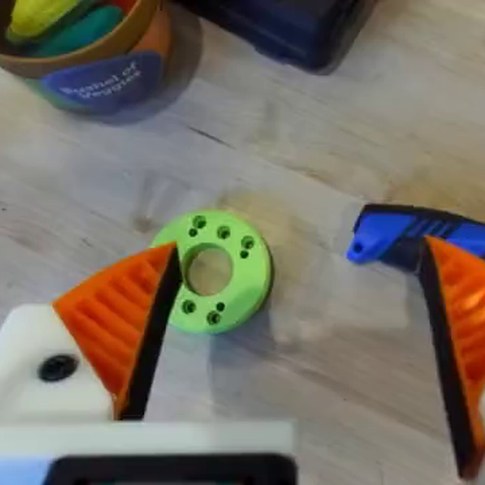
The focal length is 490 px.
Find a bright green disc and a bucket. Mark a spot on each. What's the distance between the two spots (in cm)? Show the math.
Bright green disc: pixel (208, 229), depth: about 35.2 cm
Bucket: pixel (93, 80), depth: about 32.8 cm
Difference in the image plane: about 12.3 cm
Depth difference = 35.2 - 32.8 = 2.4 cm
Total distance = sqrt(difference in the image plane^2 + depth difference^2) = sqrt(12.3^2 + 2.4^2) = 12.5 cm
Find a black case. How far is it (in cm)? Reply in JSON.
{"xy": [301, 31], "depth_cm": 34.8}
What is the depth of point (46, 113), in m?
0.39
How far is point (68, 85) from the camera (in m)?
0.32
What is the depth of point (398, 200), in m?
0.37
